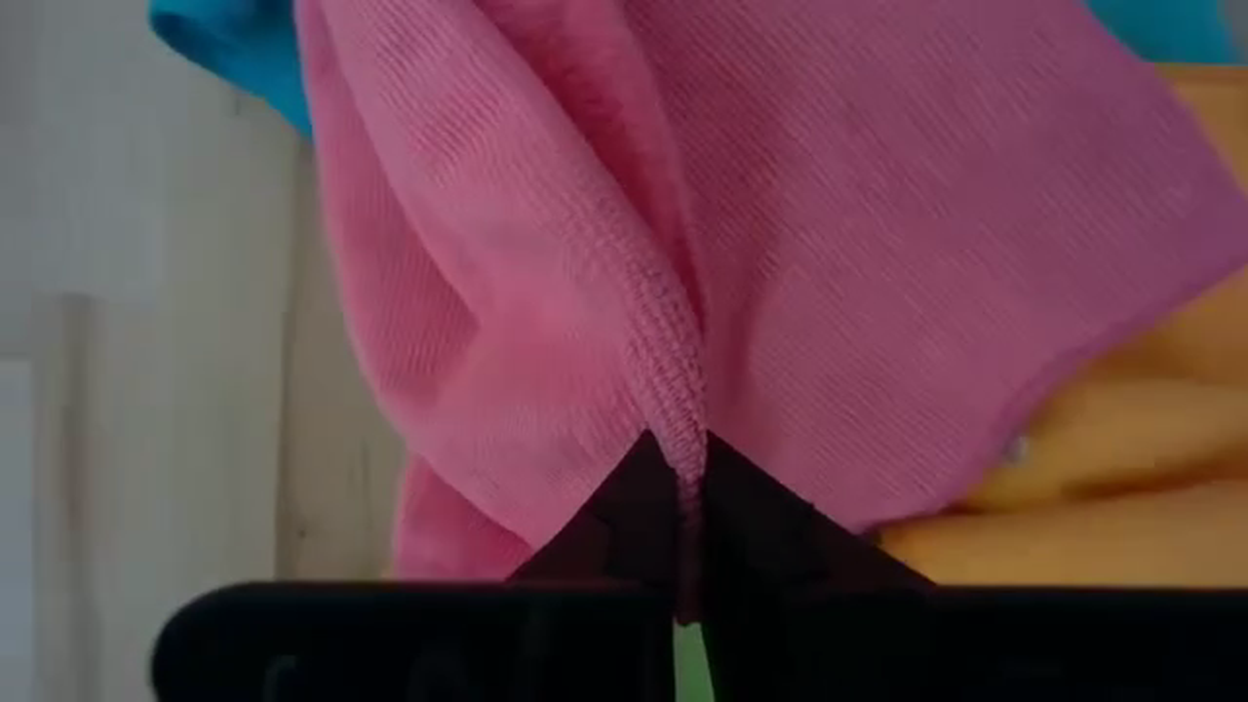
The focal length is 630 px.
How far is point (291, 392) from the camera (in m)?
0.215
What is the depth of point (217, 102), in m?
0.206
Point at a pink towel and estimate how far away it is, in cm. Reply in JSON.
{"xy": [773, 223], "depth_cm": 15.4}
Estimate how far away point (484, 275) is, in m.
0.128
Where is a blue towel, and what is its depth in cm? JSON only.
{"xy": [231, 36], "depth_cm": 18.1}
